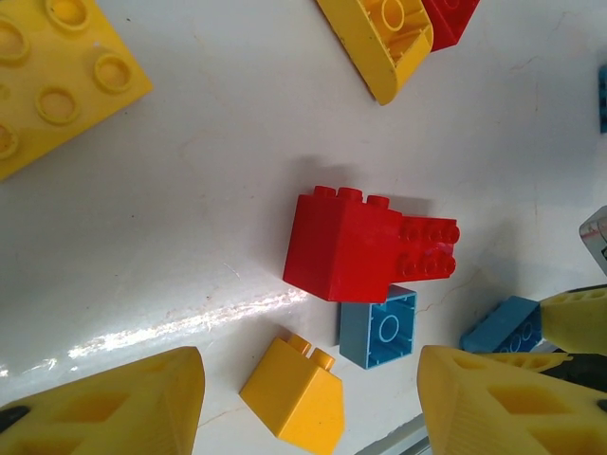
> More than 0.21 metres between the camera and the yellow brick at (387, 43)? Yes or no?
no
> Identify whichever of the yellow plate at (52, 71) and the blue brick at (503, 327) lies farther from the camera.
blue brick
> Tell me if the surface at (438, 233) is farther away than the surface at (286, 22). Yes or no?
yes
> How far from the camera would you say the surface at (542, 263) is in m?
0.304
> the camera and the surface at (476, 368) more than 0.037 metres apart? Yes or no?
yes
> Report the depth value at the surface at (298, 42). Give it in m.
0.151
